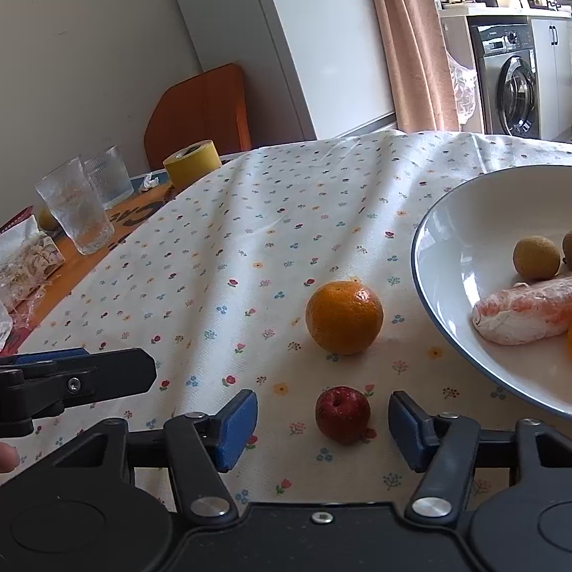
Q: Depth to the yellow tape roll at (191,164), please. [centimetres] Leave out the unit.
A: 47.0
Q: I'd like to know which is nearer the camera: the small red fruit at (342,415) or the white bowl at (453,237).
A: small red fruit
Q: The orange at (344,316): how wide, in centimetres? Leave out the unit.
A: 3.9
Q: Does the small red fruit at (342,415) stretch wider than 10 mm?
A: yep
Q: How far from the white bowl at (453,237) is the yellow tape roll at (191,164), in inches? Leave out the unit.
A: 15.7
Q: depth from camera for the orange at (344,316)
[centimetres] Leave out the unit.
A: 17.9
